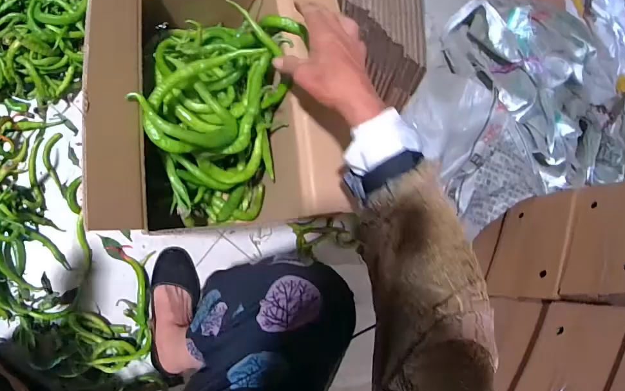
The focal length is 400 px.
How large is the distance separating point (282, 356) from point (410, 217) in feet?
0.561

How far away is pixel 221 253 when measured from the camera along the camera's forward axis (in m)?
0.762

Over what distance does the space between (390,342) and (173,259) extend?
504 millimetres

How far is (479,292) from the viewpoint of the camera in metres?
0.304

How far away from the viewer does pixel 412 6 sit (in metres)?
0.541

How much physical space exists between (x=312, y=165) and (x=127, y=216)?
0.731ft

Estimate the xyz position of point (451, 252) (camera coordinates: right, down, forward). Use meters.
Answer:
(0.117, 0.048, 0.313)

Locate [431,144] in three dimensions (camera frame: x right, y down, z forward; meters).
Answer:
(0.280, -0.109, 0.884)

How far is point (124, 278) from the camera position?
26.01 inches

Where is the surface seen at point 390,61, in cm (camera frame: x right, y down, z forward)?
(12.7, -19.8, 58.0)

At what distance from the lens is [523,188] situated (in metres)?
0.833

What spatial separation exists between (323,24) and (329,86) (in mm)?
78

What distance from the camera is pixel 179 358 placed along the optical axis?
59.7 centimetres

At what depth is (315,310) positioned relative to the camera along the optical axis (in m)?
0.351

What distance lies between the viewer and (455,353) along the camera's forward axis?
279 mm

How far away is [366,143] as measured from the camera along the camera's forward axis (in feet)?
1.164
